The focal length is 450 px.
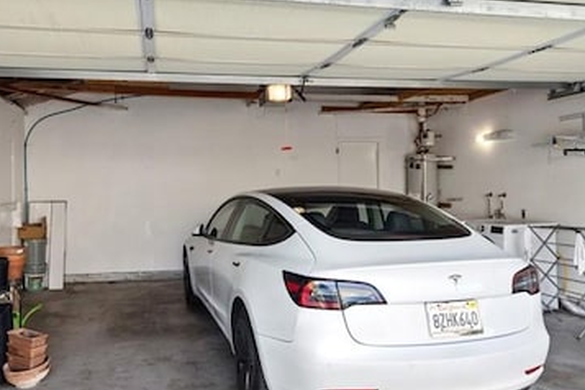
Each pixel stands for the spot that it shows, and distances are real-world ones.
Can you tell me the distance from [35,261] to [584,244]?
6.34 m

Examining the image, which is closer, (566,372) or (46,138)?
(566,372)

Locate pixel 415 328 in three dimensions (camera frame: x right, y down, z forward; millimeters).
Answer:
(540, 601, 2113)

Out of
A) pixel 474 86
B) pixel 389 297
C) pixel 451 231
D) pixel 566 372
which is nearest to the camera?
pixel 389 297

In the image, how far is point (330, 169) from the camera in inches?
291

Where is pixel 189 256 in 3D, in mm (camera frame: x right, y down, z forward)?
(-1101, 645, 4657)

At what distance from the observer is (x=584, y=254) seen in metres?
4.86

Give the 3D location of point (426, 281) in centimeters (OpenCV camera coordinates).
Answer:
(60, 39, 215)

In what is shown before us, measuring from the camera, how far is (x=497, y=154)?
632 centimetres

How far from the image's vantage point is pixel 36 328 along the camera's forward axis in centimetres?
411

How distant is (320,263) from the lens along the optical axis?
2235 mm

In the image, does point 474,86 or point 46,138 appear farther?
point 46,138

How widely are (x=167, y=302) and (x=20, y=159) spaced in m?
2.95

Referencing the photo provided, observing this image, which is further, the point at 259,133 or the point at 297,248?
the point at 259,133

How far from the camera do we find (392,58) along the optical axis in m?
3.60

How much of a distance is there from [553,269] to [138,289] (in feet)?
16.3

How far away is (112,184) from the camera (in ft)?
21.1

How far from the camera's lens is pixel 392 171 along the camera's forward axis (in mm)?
7816

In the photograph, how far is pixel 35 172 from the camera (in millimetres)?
6134

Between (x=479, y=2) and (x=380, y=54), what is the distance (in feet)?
3.49

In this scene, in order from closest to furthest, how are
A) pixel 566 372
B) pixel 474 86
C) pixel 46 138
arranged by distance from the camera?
pixel 566 372 < pixel 474 86 < pixel 46 138

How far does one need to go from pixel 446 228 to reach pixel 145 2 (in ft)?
7.05

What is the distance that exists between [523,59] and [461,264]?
2.32 meters
